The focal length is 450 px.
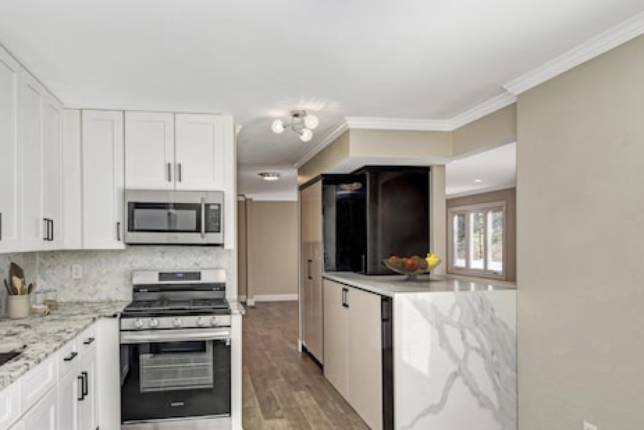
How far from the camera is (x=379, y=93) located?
3094 millimetres

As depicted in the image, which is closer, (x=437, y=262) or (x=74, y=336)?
(x=74, y=336)

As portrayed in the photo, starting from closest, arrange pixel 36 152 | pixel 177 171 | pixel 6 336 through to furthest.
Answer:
pixel 6 336 → pixel 36 152 → pixel 177 171

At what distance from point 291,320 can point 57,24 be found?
6193 mm

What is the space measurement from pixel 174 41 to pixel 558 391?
280cm

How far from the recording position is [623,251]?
7.48ft

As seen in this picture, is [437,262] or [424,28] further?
[437,262]

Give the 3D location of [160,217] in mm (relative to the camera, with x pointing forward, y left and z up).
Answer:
(3236, 1206, -21)

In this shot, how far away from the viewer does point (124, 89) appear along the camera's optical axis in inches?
111

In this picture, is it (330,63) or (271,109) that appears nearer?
(330,63)

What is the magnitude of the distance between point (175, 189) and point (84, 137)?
766 millimetres

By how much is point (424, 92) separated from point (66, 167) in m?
2.58

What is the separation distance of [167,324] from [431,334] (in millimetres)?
1717

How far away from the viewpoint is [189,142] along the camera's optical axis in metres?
3.37

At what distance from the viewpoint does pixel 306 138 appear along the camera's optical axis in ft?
11.7

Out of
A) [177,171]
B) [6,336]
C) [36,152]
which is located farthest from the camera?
[177,171]

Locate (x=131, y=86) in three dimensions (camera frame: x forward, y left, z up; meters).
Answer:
(2.78, 1.22, 0.82)

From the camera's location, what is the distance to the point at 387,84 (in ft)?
9.51

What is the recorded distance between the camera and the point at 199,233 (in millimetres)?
3302

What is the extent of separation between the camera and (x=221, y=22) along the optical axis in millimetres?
1989

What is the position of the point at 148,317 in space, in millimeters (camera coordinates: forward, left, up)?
(2874, 1163, -687)

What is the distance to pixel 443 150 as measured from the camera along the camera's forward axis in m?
3.97

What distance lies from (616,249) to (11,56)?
3185mm
